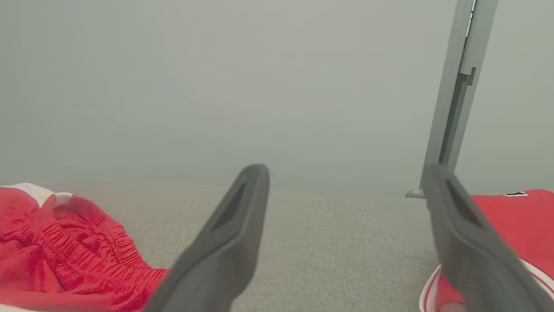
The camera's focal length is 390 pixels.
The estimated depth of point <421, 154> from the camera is 0.733 meters.
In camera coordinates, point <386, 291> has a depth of 0.309 meters.
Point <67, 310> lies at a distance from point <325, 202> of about 0.272 meters.
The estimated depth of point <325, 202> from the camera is 0.462 meters.
